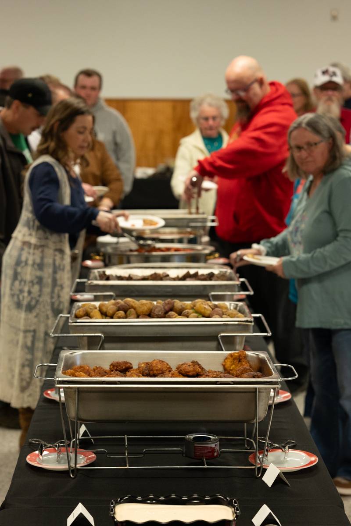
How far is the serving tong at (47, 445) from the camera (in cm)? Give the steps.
Opposite edges: (29, 443), (67, 445)
Real span ~ 9.6 cm
Apparent span = sqrt((67 - 29)**2 + (445 - 443)**2) = 38 px
Focal length ~ 1490 px
Depth = focal length * real span / apparent span = 1490 * 9.6 / 38 = 376.4 cm
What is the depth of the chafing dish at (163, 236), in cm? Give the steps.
Opposite edges: (131, 233), (203, 235)
Real span ~ 34.4 cm
Apparent span = sqrt((203 - 131)**2 + (235 - 233)**2) = 72 px
Depth = focal length * real span / apparent span = 1490 * 34.4 / 72 = 711.9 cm
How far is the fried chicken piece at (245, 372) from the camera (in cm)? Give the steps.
Opposite edges: (235, 372), (253, 372)
Real span ~ 4.5 cm
Apparent span = 253 - 235 = 18 px
Depth = focal length * real span / apparent span = 1490 * 4.5 / 18 = 372.5 cm
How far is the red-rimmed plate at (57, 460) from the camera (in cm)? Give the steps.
Opposite edges: (26, 459), (95, 459)
Real span ~ 17.2 cm
Apparent span = 95 - 26 = 69 px
Depth = focal length * real span / apparent span = 1490 * 17.2 / 69 = 371.4 cm
